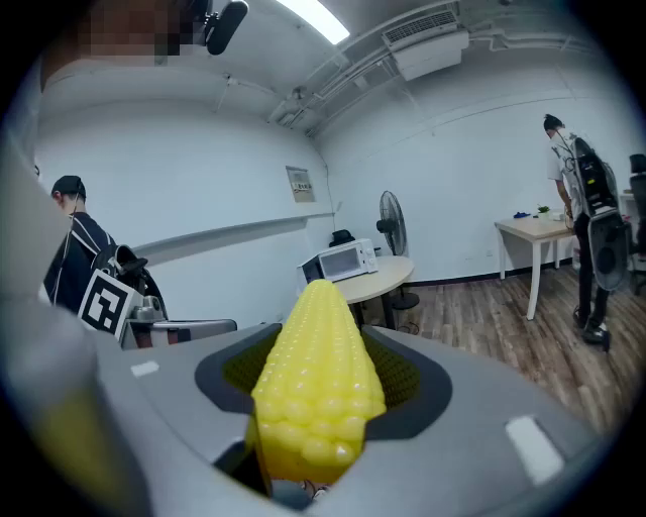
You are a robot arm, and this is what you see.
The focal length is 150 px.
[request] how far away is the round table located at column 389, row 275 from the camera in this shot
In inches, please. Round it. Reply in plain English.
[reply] The distance from the camera to the round table located at column 389, row 275 is 38 inches.
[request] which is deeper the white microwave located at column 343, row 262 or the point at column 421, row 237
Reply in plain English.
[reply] Out of the white microwave located at column 343, row 262 and the point at column 421, row 237, the one further from the camera is the point at column 421, row 237.
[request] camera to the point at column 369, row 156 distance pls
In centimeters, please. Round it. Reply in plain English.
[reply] From where the picture was taken, the point at column 369, row 156 is about 203 centimeters away.
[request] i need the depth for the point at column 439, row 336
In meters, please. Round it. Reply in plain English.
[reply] The point at column 439, row 336 has a depth from the camera of 1.05 meters.
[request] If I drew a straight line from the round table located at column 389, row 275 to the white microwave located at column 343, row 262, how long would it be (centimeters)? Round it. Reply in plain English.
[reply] A string stretched from the round table located at column 389, row 275 to the white microwave located at column 343, row 262 would measure 39 centimeters.
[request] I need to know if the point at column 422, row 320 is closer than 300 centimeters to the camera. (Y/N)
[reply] Y
